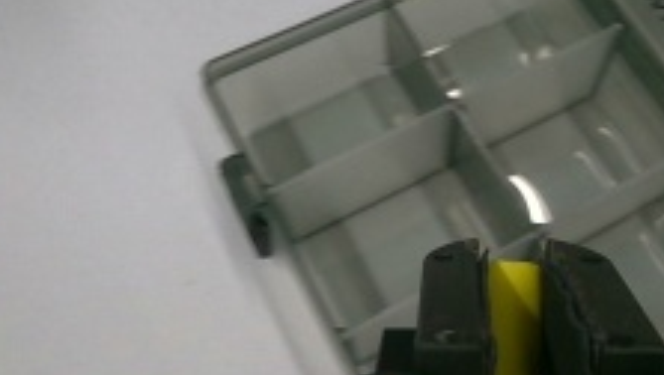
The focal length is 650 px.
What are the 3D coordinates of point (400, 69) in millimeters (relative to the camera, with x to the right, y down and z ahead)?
(26, -43, 239)

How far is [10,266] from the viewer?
0.243m

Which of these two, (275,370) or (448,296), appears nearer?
(448,296)

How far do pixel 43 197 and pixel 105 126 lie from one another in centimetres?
3.4

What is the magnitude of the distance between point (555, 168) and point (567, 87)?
2.9cm

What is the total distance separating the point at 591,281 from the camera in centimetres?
8.1

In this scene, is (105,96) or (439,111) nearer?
(439,111)

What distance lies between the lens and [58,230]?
0.246 metres

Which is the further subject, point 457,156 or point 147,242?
point 147,242

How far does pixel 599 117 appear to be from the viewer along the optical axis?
0.235m

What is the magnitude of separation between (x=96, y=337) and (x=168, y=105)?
89 mm

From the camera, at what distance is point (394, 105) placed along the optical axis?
0.247 metres

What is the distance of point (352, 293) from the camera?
221 mm

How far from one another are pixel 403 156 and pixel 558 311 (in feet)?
0.439

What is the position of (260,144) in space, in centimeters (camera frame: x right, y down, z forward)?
(-2.5, -1.5, 24.8)

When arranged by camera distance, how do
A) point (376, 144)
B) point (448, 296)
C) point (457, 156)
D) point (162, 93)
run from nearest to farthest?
point (448, 296), point (376, 144), point (457, 156), point (162, 93)

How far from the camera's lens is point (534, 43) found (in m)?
0.251

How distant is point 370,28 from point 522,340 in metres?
0.164

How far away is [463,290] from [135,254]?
17.7cm

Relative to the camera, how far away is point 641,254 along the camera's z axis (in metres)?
0.211

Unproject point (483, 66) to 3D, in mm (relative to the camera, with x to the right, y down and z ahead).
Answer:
(59, -47, 250)

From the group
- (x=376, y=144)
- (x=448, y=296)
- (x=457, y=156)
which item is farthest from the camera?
(x=457, y=156)

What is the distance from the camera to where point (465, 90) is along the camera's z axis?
24.7 centimetres
